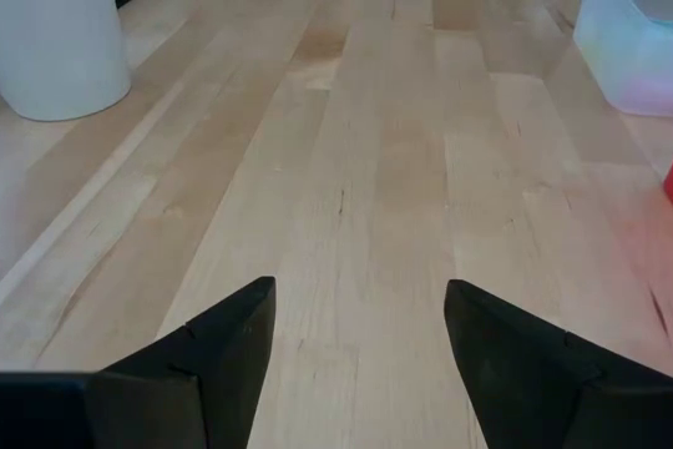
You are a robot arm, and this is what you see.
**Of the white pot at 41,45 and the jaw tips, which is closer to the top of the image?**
the white pot at 41,45

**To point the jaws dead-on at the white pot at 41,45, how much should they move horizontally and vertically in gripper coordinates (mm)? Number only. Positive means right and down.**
(-206, -80)

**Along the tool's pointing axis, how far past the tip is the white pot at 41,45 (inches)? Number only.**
8.0

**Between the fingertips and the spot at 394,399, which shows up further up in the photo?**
the fingertips

